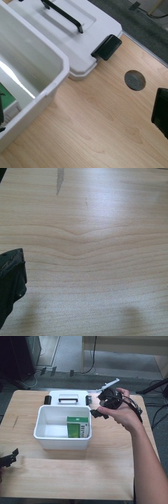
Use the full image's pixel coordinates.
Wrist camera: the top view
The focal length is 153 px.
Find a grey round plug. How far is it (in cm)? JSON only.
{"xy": [134, 80], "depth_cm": 33.0}
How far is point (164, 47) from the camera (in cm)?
104.3
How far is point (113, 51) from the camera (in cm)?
29.8
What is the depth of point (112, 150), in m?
0.273
